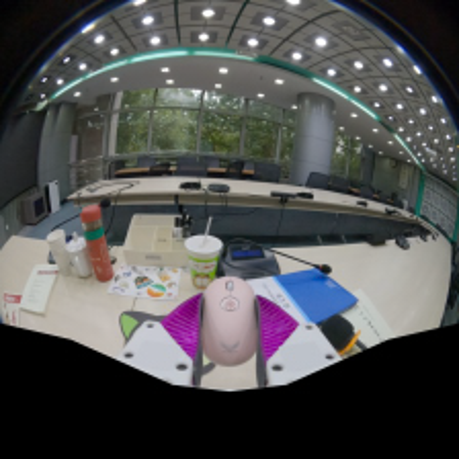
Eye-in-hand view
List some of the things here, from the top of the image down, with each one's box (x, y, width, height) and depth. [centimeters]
- red thermos bottle: [80, 205, 35, 78], 35.0 cm
- beige storage box: [123, 215, 66, 51], 54.4 cm
- white cup with straw: [184, 217, 39, 72], 40.6 cm
- black conference microphone: [264, 248, 68, 27], 50.8 cm
- sticker sheet: [109, 266, 71, 33], 45.6 cm
- blue folder: [273, 268, 86, 56], 43.6 cm

